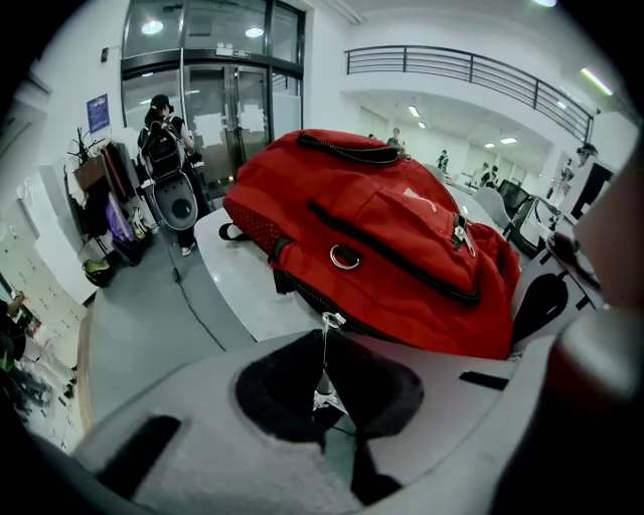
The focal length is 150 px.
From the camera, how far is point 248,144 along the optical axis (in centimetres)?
234.3

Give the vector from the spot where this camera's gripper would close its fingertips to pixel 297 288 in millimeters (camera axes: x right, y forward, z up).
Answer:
(-28, 19, 27)

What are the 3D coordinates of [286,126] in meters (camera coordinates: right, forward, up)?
(-0.768, 2.721, 2.932)

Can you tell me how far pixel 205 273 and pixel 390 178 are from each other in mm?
1477

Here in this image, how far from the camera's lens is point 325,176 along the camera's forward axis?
0.14 meters

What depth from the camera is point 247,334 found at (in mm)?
830

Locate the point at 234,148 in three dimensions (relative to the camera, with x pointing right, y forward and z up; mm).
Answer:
(-1573, 2213, 2006)

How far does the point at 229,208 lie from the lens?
0.613ft

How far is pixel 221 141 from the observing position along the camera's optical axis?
196.8cm

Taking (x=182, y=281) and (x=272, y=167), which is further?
(x=182, y=281)

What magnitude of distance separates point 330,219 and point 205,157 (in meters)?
3.09

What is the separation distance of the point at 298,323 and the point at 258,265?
0.09 meters

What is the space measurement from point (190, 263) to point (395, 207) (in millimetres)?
1727

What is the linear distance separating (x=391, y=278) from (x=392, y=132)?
6767mm

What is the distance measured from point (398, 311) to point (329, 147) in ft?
0.53

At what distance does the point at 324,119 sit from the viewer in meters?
2.95

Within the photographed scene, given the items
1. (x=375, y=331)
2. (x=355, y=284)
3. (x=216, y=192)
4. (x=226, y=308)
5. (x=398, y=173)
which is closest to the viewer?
(x=375, y=331)

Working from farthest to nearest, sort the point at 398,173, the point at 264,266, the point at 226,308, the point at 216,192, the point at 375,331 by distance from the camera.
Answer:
1. the point at 216,192
2. the point at 226,308
3. the point at 398,173
4. the point at 264,266
5. the point at 375,331

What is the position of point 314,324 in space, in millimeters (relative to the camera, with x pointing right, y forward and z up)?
(-6, 126, -59)

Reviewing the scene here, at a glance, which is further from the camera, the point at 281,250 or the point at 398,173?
the point at 398,173

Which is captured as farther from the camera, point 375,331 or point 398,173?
point 398,173

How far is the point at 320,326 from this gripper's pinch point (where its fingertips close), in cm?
1.9

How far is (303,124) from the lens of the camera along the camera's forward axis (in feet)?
9.60

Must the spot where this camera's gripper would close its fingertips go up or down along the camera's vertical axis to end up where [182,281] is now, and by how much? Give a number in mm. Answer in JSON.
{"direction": "down", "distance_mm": 157}

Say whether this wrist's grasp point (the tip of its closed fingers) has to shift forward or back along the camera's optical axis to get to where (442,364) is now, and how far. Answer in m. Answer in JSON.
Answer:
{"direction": "back", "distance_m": 0.065}

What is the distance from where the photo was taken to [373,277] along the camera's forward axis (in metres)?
0.14

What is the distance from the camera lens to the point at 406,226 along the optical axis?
12.8 centimetres
